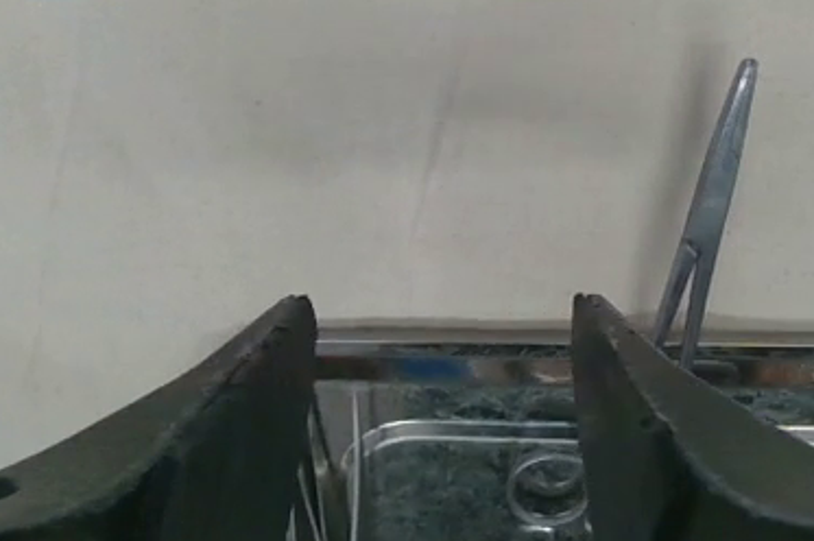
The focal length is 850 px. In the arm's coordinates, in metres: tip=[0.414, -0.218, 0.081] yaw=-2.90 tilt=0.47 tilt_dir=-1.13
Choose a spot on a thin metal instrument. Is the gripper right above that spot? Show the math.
Thin metal instrument: pixel (703, 230)
Going straight down, the gripper lands at: (480, 177)
Offset right in the picture: about 0.054 m
Offset up in the picture: about -0.011 m
Picture right, in the arm's axes = (cos(yaw), sin(yaw)) = (cos(-2.90), sin(-2.90)) = (-0.971, -0.239)
Picture up, in the arm's axes = (-sin(yaw), cos(yaw)) = (0.239, -0.971)
Move = offset right * picture right + offset up * picture up = 0.054 * (-0.971, -0.239) + (-0.011) * (0.239, -0.971) = (-0.055, -0.002) m
Target = tip + move = (0.414, -0.218) + (-0.055, -0.002) = (0.359, -0.220) m
Length of the move = sqrt((-0.055)^2 + (-0.002)^2) = 0.055 m
Lined up (within 0.02 m)? 0.055 >= 0.02, so no
